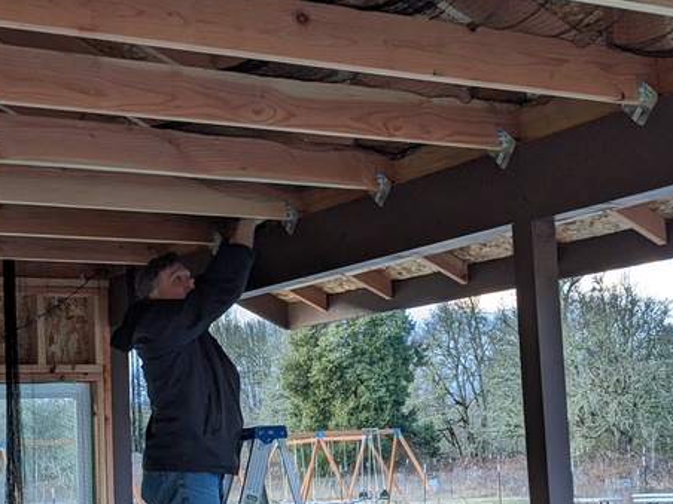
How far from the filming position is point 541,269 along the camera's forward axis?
12.3 ft

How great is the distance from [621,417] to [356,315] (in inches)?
445

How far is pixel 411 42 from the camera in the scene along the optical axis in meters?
3.13

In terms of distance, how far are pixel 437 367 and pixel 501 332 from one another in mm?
1259

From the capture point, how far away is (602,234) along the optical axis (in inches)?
228

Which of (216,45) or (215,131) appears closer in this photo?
(216,45)

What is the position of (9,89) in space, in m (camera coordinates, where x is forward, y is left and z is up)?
(3.15, 0.93, 0.46)

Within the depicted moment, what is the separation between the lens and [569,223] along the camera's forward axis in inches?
224

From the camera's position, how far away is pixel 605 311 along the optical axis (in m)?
17.9

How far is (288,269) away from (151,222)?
0.76 meters

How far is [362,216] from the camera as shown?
182 inches

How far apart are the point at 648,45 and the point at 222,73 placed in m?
1.27

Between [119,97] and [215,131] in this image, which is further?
[215,131]

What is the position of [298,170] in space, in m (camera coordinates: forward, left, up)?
(4.20, 0.14, 0.30)

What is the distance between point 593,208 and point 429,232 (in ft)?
2.48

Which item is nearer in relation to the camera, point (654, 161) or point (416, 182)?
point (654, 161)

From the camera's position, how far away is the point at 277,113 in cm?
356

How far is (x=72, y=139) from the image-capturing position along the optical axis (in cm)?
388

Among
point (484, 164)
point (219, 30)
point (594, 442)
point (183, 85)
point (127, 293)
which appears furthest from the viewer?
point (594, 442)

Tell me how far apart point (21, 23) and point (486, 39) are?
1.31 metres

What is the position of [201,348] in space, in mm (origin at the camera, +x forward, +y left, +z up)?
(4402, 530, -381)

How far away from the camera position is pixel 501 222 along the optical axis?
155 inches

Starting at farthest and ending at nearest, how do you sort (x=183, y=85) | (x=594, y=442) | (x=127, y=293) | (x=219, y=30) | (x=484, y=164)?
(x=594, y=442), (x=127, y=293), (x=484, y=164), (x=183, y=85), (x=219, y=30)
